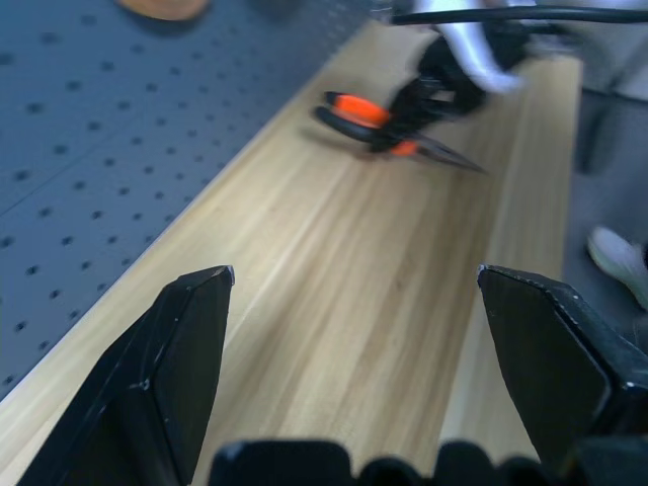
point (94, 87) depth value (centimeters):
21.5
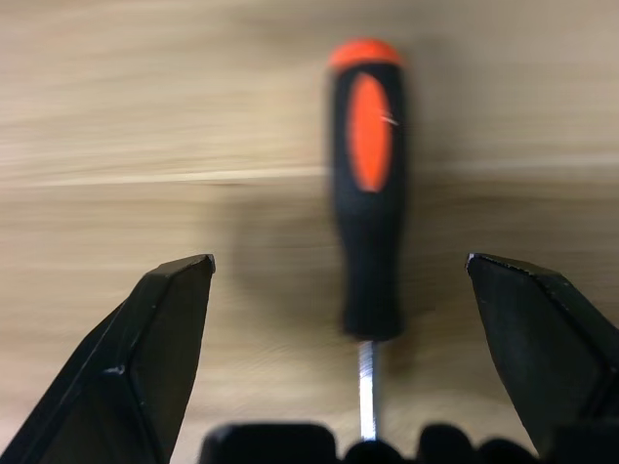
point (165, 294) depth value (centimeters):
7.3
